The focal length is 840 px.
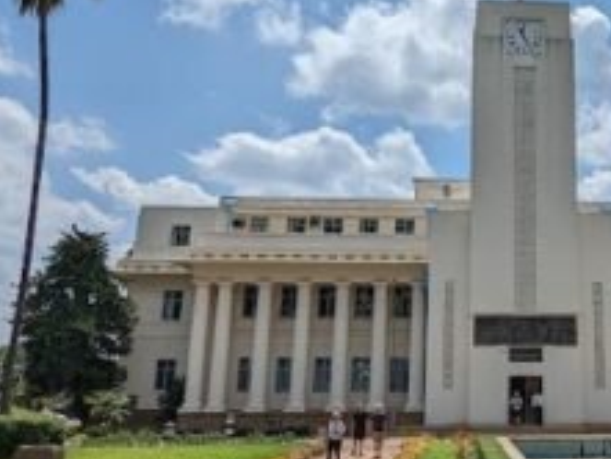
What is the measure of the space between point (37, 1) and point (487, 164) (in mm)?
19393

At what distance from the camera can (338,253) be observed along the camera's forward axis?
4302cm

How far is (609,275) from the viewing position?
119 ft

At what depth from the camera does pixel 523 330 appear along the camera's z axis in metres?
36.0

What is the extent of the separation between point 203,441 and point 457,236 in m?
13.3

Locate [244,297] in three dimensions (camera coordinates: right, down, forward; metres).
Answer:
(-2.73, 3.37, 45.20)

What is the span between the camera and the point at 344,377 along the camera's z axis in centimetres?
4238

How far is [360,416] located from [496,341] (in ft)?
32.3

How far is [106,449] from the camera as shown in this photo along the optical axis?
99.0 ft

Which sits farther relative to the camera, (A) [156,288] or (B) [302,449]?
(A) [156,288]

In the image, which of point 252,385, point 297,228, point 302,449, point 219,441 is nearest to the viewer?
point 302,449

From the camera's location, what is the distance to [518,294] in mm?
36458

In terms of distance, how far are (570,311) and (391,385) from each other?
1082cm

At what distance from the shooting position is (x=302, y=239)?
4416 cm

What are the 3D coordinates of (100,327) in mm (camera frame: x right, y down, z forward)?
(-9194, 4556, 44227)

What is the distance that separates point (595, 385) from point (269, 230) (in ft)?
70.5

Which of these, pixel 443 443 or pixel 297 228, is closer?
pixel 443 443

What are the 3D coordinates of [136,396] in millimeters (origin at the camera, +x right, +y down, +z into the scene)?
(-8091, 8466, 47437)

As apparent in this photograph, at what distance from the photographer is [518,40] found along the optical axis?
3831 cm

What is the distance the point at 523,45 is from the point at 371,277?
536 inches

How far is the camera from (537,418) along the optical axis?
116 ft

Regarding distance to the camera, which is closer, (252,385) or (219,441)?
(219,441)

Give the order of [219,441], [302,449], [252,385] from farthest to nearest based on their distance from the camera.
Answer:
1. [252,385]
2. [219,441]
3. [302,449]
